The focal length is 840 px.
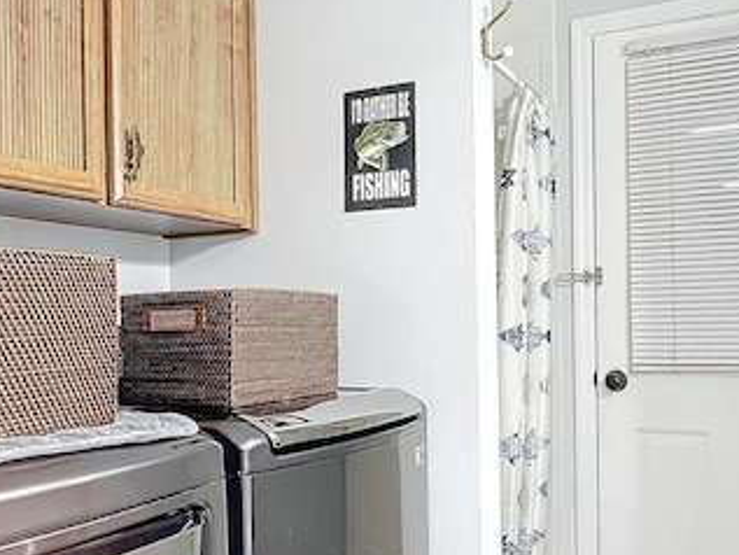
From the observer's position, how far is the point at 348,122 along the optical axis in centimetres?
211

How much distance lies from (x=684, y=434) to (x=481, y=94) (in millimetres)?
1376

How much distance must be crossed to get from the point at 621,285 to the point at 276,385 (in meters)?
1.48

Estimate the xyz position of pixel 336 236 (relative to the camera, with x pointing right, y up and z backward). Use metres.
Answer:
(-0.08, 0.10, -2.12)

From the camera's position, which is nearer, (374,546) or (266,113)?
(374,546)

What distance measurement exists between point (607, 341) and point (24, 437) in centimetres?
205

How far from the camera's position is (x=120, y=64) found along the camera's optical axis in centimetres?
180

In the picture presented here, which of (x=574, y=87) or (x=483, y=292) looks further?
(x=574, y=87)

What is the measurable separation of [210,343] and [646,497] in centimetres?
175

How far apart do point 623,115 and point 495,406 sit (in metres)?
1.26

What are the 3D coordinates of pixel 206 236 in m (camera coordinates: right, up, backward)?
(-0.45, 0.11, -2.32)

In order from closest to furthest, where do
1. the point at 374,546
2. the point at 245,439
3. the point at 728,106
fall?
the point at 245,439 < the point at 374,546 < the point at 728,106

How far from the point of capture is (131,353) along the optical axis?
176 centimetres

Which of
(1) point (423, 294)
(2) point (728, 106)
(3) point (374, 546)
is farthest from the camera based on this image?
(2) point (728, 106)

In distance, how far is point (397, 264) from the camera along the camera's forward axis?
2.04m

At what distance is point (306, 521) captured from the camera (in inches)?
59.5

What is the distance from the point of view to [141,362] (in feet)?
5.69

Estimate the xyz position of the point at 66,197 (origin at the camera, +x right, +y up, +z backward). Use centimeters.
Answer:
(-61, 16, -171)

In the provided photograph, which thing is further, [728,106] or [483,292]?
[728,106]

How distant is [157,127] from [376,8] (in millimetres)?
620

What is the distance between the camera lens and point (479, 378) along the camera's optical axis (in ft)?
6.40

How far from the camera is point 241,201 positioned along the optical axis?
2.16 metres

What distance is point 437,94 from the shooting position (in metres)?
2.01
